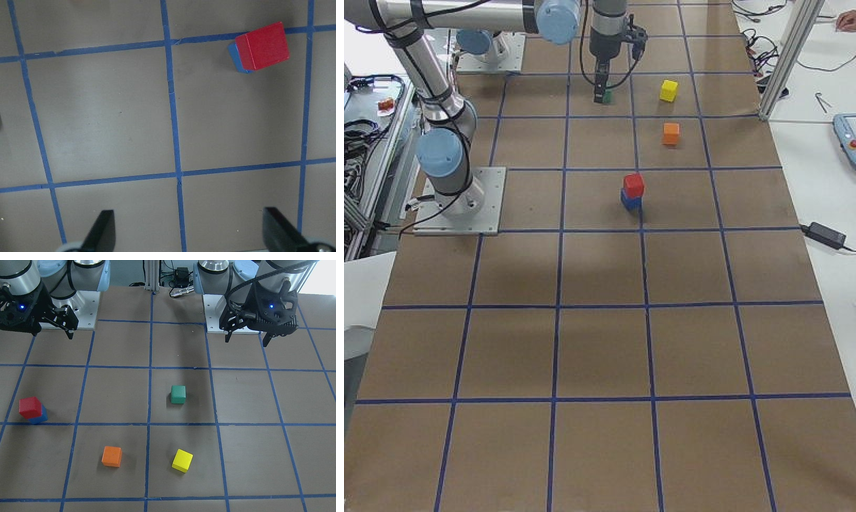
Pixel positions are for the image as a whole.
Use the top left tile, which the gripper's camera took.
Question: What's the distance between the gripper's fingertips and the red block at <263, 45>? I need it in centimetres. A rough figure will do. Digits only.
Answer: 26

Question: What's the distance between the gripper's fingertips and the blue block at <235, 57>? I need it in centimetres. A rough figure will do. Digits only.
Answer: 30

